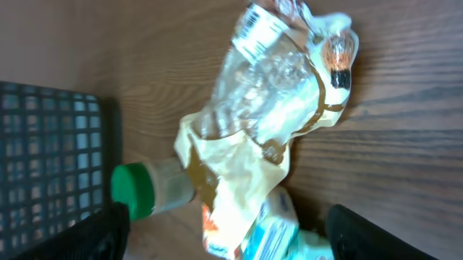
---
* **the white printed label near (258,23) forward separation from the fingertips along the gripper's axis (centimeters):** 14.4
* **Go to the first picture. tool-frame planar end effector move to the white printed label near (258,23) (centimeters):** right 2.4 and up 7.0
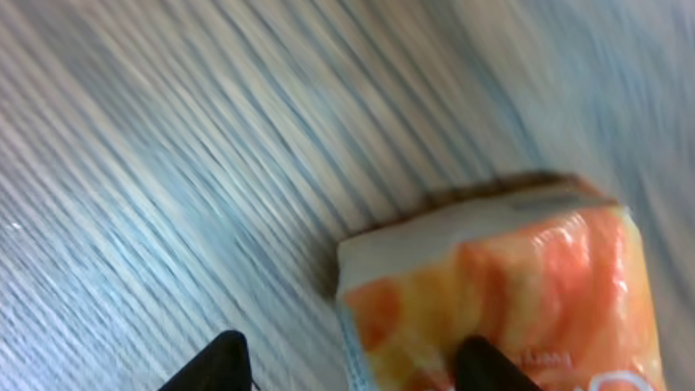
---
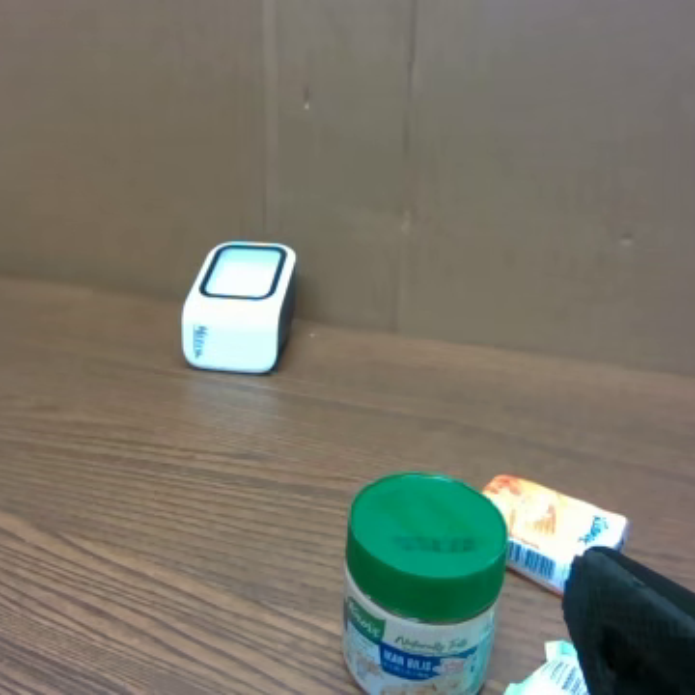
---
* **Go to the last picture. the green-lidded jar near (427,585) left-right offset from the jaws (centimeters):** right 5.8
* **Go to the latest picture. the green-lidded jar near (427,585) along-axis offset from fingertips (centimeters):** 10.6
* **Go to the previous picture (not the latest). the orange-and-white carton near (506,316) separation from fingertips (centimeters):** 2.8
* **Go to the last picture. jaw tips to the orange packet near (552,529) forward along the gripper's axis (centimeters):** 19.5
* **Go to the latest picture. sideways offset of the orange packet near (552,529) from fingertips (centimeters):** right 15.0
